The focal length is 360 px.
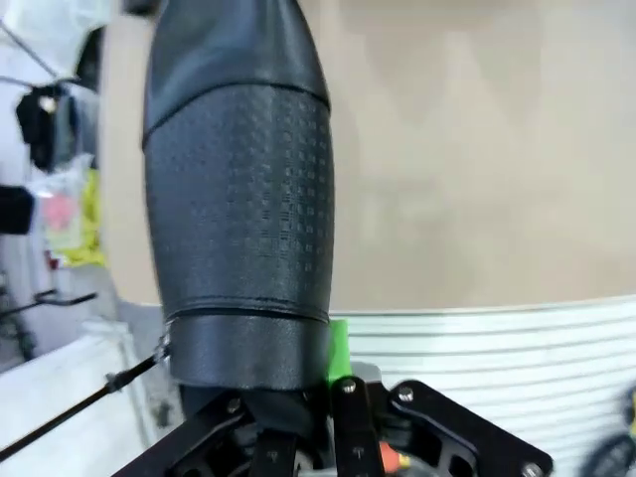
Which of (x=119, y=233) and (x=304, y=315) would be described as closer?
(x=304, y=315)

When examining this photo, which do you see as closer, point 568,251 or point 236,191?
point 236,191

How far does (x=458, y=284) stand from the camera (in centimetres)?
34.3

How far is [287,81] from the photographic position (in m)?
0.105

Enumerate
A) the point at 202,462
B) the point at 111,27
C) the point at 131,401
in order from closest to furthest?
the point at 202,462 → the point at 111,27 → the point at 131,401

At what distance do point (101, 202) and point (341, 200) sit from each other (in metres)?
0.307

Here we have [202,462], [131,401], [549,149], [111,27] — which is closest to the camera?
[202,462]

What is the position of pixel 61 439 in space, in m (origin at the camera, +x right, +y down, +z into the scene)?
(-1.027, 0.764, 0.995)

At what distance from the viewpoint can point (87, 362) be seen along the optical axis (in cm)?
124.6

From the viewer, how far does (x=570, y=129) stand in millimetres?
298

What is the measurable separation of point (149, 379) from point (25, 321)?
1.092 m

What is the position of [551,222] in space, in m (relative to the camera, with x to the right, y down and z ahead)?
(0.233, -0.024, 0.317)

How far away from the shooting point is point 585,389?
45.5 centimetres

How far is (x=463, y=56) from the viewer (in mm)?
308

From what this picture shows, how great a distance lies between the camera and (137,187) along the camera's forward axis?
15.38 inches

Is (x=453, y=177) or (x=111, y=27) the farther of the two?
(x=111, y=27)

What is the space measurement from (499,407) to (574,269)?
0.288 m

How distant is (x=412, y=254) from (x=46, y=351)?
227.3 cm

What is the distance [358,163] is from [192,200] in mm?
258

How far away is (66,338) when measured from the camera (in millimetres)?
1594

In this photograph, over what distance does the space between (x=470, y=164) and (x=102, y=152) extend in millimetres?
433

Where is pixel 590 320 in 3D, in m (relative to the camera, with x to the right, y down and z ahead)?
(0.416, 0.117, 0.442)

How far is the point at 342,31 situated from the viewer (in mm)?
325
